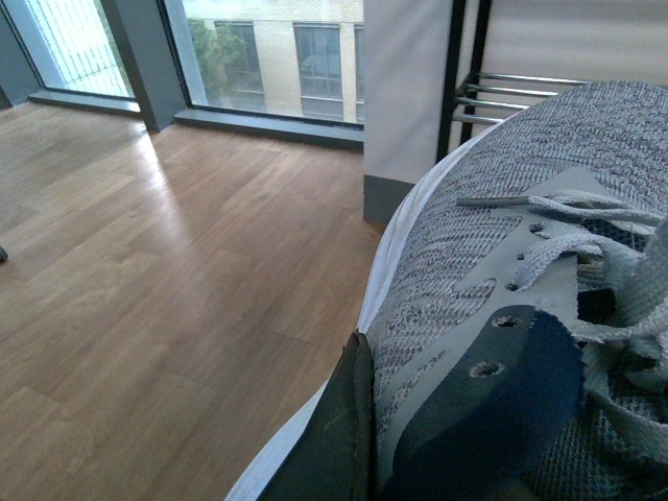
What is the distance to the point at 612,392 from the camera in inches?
3.11

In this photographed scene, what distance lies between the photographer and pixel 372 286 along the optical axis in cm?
16.9

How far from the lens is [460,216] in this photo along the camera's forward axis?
0.117 meters

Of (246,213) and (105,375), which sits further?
(246,213)

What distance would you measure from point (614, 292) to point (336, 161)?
1299 mm

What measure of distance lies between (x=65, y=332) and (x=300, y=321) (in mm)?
466

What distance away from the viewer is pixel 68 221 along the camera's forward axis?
3.705 feet

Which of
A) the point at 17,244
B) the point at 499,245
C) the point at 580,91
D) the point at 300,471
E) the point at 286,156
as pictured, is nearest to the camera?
the point at 300,471

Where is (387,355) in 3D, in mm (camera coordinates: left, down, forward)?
(-11, 20, 84)

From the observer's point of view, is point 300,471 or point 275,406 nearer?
point 300,471

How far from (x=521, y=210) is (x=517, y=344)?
0.180 ft

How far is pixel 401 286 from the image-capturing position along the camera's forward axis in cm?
10.6

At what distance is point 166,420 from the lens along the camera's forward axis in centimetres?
65.7

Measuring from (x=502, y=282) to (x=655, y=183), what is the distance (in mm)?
65

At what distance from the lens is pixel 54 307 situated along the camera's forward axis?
2.856 ft

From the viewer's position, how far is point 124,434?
641 mm

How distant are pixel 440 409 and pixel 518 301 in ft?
0.099

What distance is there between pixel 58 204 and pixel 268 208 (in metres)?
0.628

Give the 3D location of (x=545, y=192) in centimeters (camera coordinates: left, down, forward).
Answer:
(-5.8, -1.7, 11.3)

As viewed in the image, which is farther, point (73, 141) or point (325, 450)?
point (73, 141)

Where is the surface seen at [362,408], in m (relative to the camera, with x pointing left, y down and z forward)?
(-0.005, 0.026, 0.071)

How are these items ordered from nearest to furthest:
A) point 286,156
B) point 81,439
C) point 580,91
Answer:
point 580,91
point 81,439
point 286,156

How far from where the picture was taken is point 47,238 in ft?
3.512
